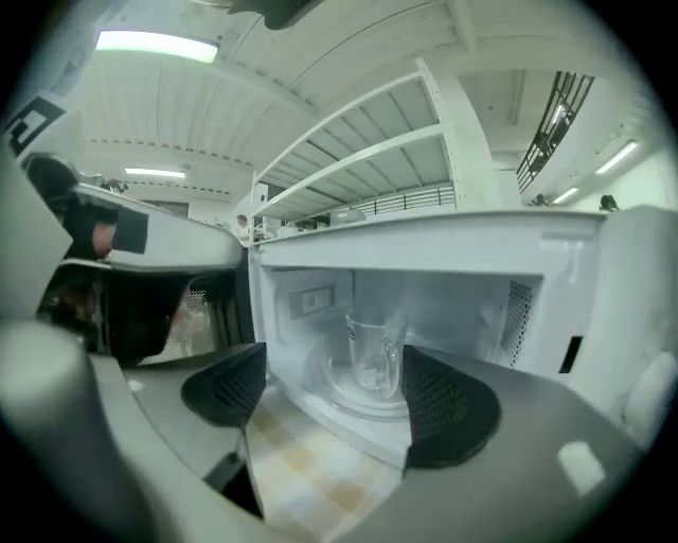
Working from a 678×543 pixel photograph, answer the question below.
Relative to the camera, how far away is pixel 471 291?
9.69 inches

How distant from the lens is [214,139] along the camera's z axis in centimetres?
182.2

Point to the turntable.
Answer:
[331, 384]

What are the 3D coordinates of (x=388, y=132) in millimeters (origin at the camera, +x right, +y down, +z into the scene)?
(389, -1024, 954)

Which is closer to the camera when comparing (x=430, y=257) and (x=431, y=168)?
(x=430, y=257)

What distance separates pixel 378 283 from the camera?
1.244 ft

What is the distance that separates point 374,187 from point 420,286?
104.2 cm

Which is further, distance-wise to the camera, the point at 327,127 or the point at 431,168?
the point at 327,127

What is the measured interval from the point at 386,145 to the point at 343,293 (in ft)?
2.33

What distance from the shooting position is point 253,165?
9.288ft

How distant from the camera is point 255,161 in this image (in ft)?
8.83

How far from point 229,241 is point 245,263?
13.6 centimetres

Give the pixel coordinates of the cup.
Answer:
[373,350]

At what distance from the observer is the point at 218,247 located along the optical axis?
0.267 feet

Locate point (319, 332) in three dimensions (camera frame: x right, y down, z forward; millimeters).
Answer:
(-37, 138, 334)

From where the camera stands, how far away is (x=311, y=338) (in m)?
0.31

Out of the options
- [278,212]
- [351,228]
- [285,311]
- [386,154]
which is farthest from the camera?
[278,212]

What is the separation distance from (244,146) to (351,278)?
10.738 feet

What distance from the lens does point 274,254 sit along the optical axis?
183 mm
